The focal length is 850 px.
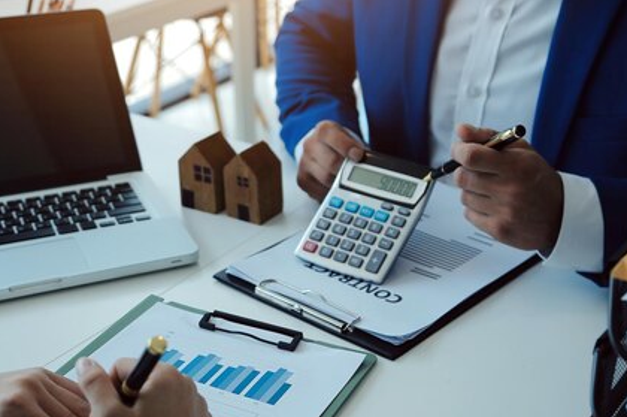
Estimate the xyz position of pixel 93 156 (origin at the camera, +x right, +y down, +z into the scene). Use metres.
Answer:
(-0.30, -0.07, 1.19)

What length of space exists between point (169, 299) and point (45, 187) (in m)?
0.28

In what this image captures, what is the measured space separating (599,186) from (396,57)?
47 centimetres

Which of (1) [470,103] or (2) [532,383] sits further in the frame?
(1) [470,103]

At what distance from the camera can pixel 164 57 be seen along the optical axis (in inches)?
163

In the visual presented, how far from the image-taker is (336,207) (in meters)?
1.10

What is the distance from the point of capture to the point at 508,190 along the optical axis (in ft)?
3.37

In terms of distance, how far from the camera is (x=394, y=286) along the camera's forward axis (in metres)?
1.02

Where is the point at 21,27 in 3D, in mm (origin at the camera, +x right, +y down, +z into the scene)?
(-381, -235, 1135)

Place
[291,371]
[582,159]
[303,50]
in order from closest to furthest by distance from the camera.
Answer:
[291,371], [582,159], [303,50]

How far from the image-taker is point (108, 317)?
982 millimetres

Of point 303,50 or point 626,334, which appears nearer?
point 626,334

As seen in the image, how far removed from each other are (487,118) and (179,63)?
2.97 m

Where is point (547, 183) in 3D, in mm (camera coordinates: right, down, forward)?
(289, -31, 1045)

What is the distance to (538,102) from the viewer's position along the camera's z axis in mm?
1290

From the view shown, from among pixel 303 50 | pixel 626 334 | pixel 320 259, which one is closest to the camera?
pixel 626 334

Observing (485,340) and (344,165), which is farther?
(344,165)

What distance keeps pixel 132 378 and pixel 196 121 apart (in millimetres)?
3086

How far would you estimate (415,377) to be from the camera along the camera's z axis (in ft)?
2.89

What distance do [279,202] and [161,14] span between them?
1049 millimetres

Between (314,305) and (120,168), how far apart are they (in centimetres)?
40

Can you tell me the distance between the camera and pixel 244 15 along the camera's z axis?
8.13 feet

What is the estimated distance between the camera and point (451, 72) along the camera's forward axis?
141 centimetres
